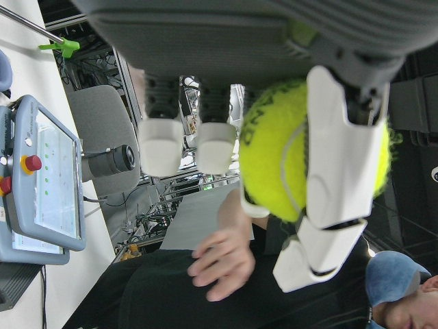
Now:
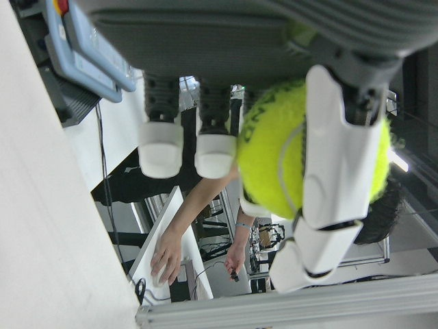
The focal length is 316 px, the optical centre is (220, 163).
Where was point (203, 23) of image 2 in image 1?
on the gripper
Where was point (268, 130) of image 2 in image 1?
moved
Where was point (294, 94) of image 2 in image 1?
moved
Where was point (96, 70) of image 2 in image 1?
[39, 242]
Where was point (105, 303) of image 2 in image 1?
out of view
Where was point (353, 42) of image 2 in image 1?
on the gripper
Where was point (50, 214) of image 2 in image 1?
out of view
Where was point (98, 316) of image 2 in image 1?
out of view
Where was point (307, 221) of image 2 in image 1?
on the gripper
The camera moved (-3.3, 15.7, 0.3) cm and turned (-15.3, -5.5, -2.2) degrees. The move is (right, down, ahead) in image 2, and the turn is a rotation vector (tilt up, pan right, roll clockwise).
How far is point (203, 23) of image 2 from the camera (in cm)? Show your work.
Same point in image 1: it moves with the camera, so can't triangulate
Depth by eye ≈ 7.8 cm
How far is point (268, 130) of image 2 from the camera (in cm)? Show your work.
Same point in image 1: it moved, so can't triangulate
Depth by eye ≈ 11.0 cm
